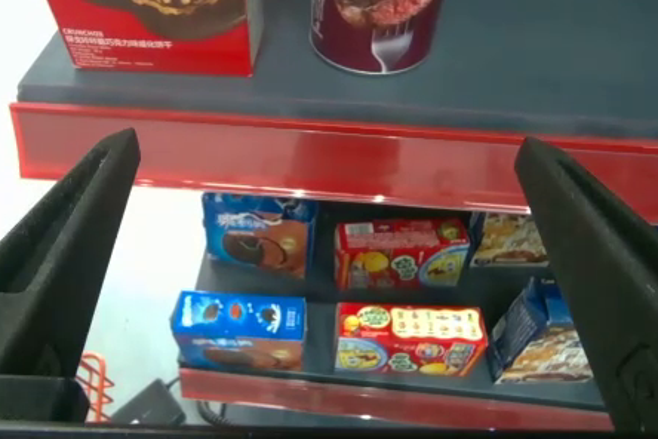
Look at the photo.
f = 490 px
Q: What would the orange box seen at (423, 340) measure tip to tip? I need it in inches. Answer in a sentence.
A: The maximum extent of the orange box seen at (423, 340) is roughly 5.6in.
